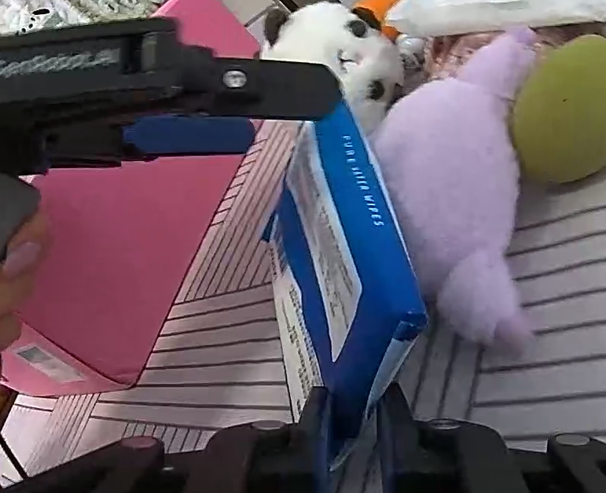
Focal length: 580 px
greater camera distance (the surface at (8, 472), the surface at (235, 299)):
The surface at (8, 472)
true distance the surface at (448, 119) to the blue wipes pack located at (340, 266):
7 centimetres
the surface at (155, 303) distance from lens:
33 centimetres
distance from camera to the blue wipes pack located at (340, 266):
14 centimetres
depth gap the surface at (464, 351) vs the surface at (6, 66):
4 centimetres
the surface at (328, 210)–the surface at (464, 351) distance:
6 centimetres
the surface at (328, 210) camera range:
15 centimetres
the surface at (448, 119) depth:
18 centimetres
